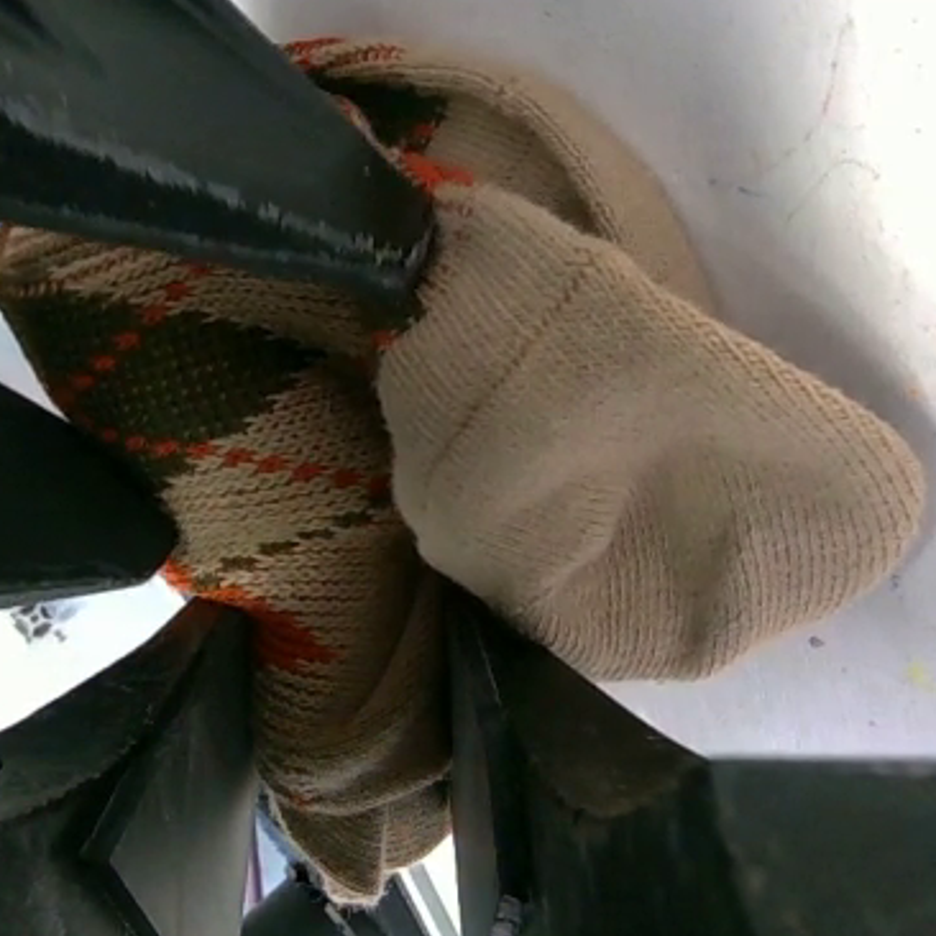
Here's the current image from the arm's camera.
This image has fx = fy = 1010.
1. how much left or right till im lined up with the fabric near (566, 441)
[a] 2 cm to the right [b] 2 cm to the left
[a] 2 cm to the right
